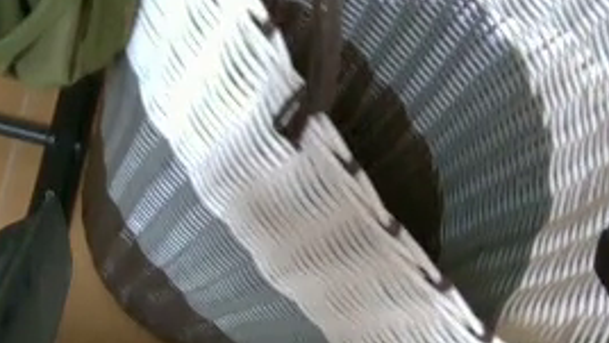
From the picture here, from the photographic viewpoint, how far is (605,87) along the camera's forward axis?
532mm

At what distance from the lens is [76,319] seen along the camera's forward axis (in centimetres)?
64.4

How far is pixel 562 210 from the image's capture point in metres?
0.541

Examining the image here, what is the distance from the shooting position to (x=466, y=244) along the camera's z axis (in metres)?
0.646

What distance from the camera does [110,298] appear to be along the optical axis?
25.92 inches

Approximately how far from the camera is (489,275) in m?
0.588

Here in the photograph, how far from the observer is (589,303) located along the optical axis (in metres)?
0.454

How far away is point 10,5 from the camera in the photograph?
0.354 meters

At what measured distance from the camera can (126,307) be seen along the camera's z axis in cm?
64.5
